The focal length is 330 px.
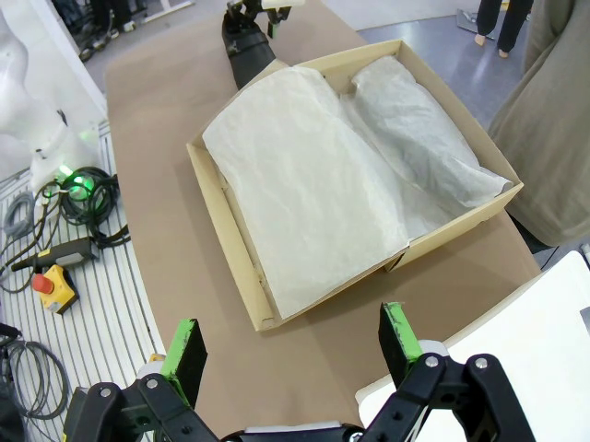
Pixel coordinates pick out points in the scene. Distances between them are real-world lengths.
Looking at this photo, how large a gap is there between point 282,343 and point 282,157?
26.3 centimetres

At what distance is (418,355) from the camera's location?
9.9 centimetres

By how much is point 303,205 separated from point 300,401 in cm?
26.7

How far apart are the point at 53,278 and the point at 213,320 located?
16.36 inches

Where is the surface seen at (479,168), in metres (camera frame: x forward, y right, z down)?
(0.432, 0.269, -0.086)

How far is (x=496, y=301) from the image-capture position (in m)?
0.447

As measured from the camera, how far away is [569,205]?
470mm

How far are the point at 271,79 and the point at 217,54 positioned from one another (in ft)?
0.985

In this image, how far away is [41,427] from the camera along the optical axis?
49.1 centimetres

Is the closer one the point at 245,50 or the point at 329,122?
the point at 329,122

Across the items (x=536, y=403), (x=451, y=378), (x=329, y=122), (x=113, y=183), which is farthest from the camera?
(x=113, y=183)

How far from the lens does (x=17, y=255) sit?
0.639 meters

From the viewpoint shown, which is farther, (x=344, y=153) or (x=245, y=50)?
(x=245, y=50)

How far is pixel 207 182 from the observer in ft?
1.703

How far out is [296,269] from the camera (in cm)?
44.4

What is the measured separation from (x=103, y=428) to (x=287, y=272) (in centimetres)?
38.4

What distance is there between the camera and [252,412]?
1.346 feet

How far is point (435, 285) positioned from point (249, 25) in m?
0.597

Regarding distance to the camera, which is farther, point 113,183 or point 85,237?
point 113,183

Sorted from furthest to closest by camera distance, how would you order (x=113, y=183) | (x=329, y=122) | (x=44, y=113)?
1. (x=113, y=183)
2. (x=44, y=113)
3. (x=329, y=122)

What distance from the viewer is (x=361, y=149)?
41.9 centimetres

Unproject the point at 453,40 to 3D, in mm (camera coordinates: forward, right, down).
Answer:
(2033, 1182, -1409)

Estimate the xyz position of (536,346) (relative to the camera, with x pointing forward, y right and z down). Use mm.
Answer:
(294, 275, 136)
